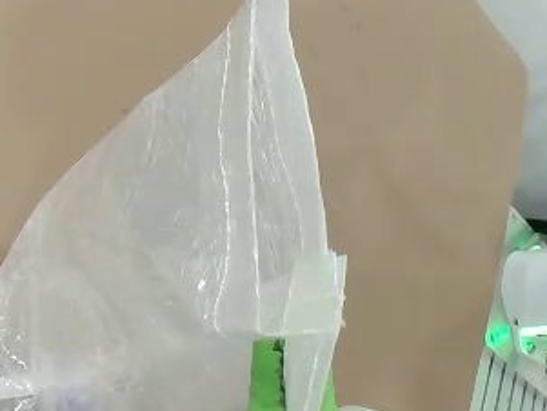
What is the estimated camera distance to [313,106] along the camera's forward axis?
53.5 cm

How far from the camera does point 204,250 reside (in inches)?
5.83

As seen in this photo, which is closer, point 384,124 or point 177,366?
point 177,366

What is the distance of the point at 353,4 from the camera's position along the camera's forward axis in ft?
2.005

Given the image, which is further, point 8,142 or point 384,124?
point 384,124

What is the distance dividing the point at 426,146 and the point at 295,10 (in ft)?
0.604

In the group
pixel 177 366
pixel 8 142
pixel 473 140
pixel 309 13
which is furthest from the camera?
pixel 473 140

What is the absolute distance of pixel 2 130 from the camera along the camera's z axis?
365 millimetres

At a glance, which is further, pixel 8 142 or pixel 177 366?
pixel 8 142

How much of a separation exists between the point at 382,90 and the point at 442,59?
0.420 feet

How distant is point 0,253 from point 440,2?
0.570 meters

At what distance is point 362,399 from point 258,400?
384 mm

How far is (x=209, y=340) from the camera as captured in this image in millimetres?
147

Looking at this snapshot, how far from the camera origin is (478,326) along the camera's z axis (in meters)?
0.598

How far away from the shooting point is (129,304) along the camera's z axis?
6.30 inches

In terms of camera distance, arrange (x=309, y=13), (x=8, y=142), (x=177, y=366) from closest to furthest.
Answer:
1. (x=177, y=366)
2. (x=8, y=142)
3. (x=309, y=13)

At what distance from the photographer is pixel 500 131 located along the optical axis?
72.6 centimetres

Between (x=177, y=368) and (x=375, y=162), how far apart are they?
17.11 inches

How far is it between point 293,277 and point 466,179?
55.0 centimetres

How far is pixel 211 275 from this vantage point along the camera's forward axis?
0.147 metres

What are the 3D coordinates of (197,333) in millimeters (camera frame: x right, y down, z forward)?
(-18, 29, 148)

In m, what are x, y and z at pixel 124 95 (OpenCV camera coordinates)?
(-0.099, -0.072, 0.424)

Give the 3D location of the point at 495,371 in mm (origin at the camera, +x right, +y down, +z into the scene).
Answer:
(292, 223, 823)
